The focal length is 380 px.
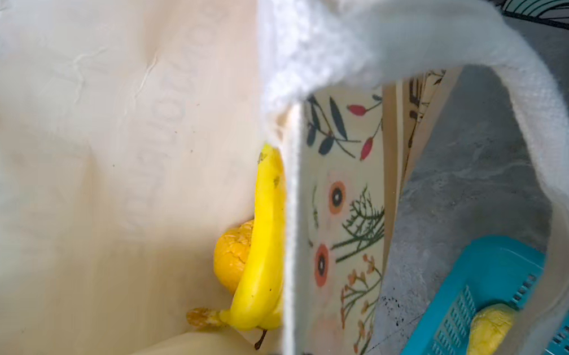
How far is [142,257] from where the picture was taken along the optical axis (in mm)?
314

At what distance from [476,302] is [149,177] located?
1.035 ft

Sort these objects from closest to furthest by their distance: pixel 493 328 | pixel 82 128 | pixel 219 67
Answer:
pixel 82 128
pixel 219 67
pixel 493 328

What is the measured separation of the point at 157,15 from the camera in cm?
25.9

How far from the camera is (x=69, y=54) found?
242 mm

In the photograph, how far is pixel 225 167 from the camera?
320mm

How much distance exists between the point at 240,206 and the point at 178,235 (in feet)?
0.19

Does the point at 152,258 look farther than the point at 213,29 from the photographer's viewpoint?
Yes

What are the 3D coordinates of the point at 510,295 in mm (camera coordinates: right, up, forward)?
(208, -101, 354)

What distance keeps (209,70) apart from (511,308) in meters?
0.34

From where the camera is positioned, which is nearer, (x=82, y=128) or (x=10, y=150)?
(x=10, y=150)

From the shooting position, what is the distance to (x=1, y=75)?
0.23 meters

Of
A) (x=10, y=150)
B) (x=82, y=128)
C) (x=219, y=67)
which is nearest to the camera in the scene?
(x=10, y=150)

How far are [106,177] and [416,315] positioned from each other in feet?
1.10

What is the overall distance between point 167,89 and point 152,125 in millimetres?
29

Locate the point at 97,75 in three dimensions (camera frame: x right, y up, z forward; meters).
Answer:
(-0.128, 0.067, 0.260)

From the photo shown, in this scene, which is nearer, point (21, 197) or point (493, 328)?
point (21, 197)

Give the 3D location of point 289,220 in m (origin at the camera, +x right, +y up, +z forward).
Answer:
(0.001, -0.007, 0.071)

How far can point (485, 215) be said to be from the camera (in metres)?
0.44

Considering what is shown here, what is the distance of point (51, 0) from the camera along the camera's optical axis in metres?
0.22

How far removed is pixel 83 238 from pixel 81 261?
0.02 metres

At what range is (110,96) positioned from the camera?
0.894ft

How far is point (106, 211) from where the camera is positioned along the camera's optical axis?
296mm
